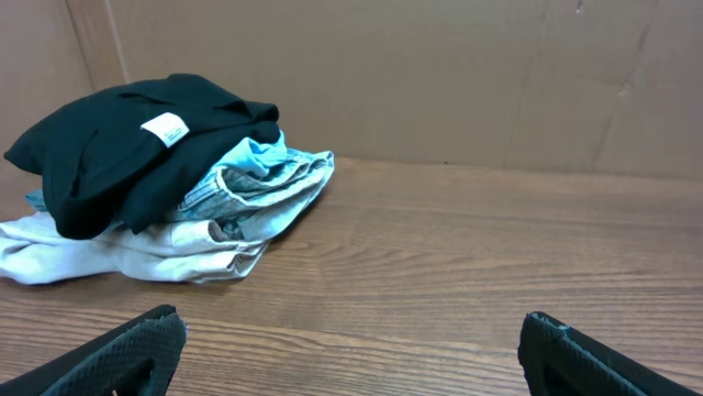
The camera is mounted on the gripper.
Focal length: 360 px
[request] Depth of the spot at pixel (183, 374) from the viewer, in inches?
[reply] 10.3 inches.
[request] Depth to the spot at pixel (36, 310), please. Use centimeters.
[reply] 31.2 centimeters.
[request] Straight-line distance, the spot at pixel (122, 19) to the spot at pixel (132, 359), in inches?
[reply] 27.2 inches.
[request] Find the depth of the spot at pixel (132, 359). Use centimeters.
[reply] 7.5 centimeters.
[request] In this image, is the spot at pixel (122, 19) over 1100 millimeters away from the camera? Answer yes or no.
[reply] No.
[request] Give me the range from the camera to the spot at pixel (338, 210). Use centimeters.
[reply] 47.0 centimeters.
